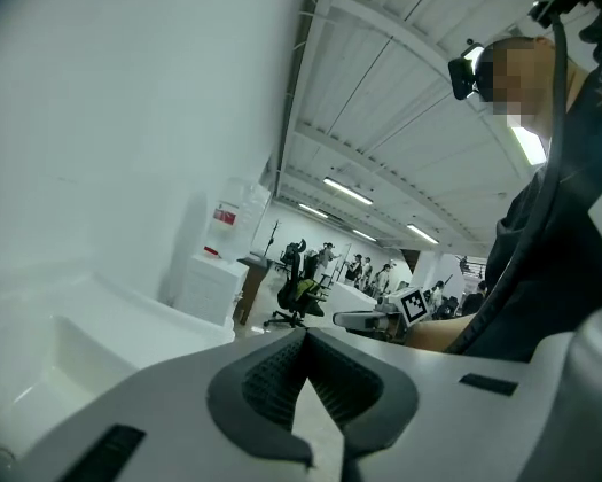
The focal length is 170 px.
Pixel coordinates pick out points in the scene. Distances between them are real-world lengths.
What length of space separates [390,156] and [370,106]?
99.8cm

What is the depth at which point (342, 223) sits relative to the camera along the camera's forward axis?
5.025 meters

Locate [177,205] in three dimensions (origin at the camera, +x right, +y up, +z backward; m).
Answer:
(-0.654, 0.188, -0.810)

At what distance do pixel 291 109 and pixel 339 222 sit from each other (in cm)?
345.5

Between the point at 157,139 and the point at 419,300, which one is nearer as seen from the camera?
the point at 419,300

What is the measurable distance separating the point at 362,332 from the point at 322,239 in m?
4.895

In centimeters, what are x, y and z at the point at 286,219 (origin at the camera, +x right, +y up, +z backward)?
(-42.9, 61.2, -498.2)

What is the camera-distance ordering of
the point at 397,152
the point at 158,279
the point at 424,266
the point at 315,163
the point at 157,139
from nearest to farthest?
1. the point at 157,139
2. the point at 158,279
3. the point at 397,152
4. the point at 315,163
5. the point at 424,266

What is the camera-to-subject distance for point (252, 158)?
1879 millimetres

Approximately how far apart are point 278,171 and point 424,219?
4127 mm

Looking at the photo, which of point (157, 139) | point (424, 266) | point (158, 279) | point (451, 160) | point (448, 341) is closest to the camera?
point (448, 341)

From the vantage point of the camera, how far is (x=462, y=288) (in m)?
4.034

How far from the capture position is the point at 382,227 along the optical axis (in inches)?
196.88

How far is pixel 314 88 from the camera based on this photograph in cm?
178.9

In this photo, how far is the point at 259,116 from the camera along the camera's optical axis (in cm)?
142.2

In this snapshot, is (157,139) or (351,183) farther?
(351,183)

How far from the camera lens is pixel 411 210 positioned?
12.936ft

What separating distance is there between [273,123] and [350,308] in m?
3.665

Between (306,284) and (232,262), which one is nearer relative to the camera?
(232,262)

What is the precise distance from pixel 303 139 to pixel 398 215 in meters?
3.380

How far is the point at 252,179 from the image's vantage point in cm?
233.4

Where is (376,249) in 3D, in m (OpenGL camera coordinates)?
(2.347, -0.262, -5.139)

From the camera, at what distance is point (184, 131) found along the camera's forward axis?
1.994 ft
